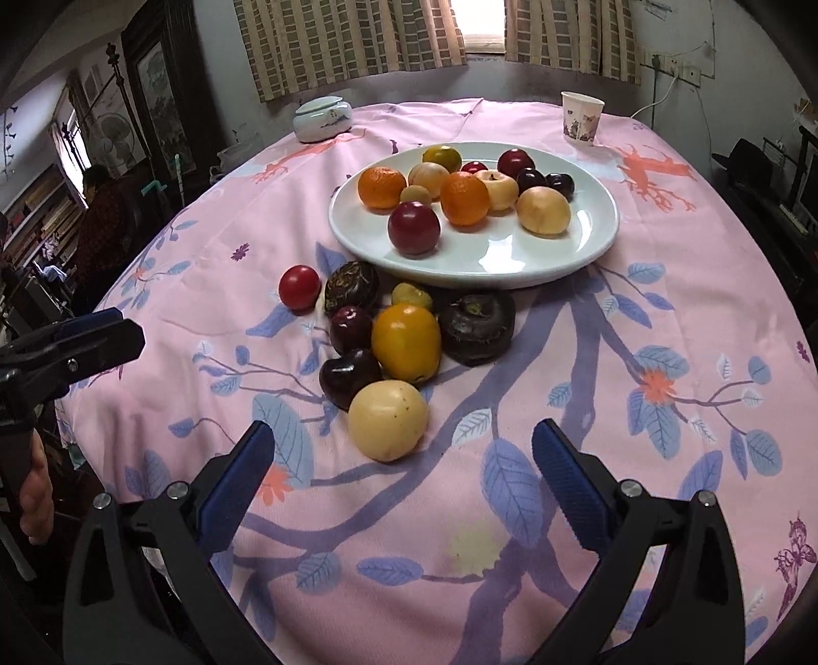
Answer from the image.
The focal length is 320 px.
pos of the lidded ceramic jar relative to cam, x forward, y left, z up, in inches
[20.6, 6.8, 17.6]
Give the dark red plum's coordinates in the camera frame, in inches, with axes x forward, y left, z up.
[8.5, -0.2, 3.0]
position of the paper cup wrt camera, x forward, y left, z up, units inches?
[13.2, -10.6, 13.0]
